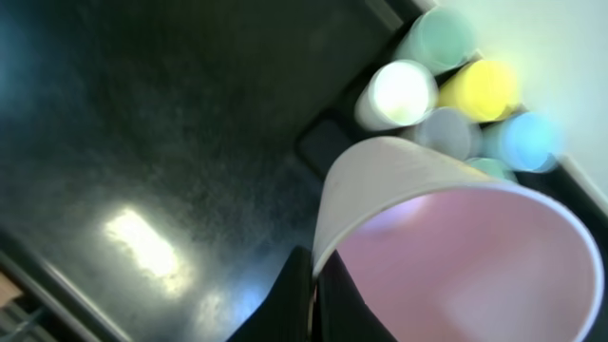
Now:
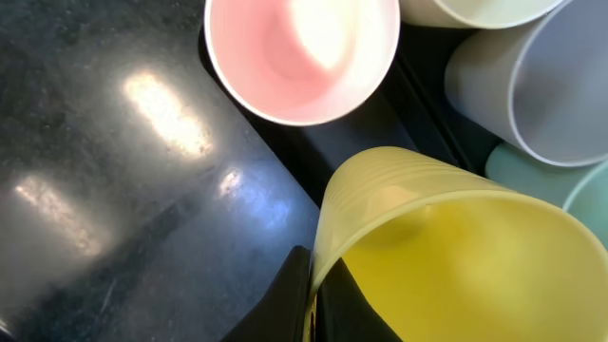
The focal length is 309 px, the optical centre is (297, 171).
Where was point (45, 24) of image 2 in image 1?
[195, 149]
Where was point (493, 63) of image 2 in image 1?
[413, 140]
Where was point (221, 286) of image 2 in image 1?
hidden
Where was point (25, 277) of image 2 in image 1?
[165, 308]
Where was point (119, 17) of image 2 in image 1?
[232, 142]
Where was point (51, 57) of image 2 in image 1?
[196, 165]
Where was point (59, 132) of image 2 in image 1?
[196, 205]
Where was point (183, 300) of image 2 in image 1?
hidden
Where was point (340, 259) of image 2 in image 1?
on the gripper
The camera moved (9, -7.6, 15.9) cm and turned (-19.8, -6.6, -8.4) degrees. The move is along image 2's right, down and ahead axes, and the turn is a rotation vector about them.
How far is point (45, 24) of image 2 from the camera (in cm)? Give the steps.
Same point in image 1: (195, 149)
Lens distortion: small
With the camera's turn undone = (195, 149) rotated by (19.8, 6.6, 8.4) degrees = (238, 23)
Parallax in x = 238 - 45 = 193 px
Pixels from centre = 238 - 297 = -59 px
Depth = (focal length · move right - pixels from centre · move ahead) / parallax = (309 · 9 - (-59) · 15.9) / 193 = (2781 - (-938.1)) / 193 = 3719.1 / 193 = 19.3 cm
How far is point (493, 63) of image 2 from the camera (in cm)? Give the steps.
Same point in image 1: (413, 140)
Lens distortion: small
With the camera's turn undone = (413, 140) rotated by (19.8, 6.6, 8.4) degrees = (482, 42)
Parallax in y = 42 - 63 = -21 px
Pixels from centre = 42 - 171 = -129 px
Depth = (focal length · move down - pixels from centre · move ahead) / parallax = (309 · (-7.6) - (-129) · 15.9) / (-21) = (-2348.4 - (-2051.1)) / (-21) = -297.3 / (-21) = 14.2 cm
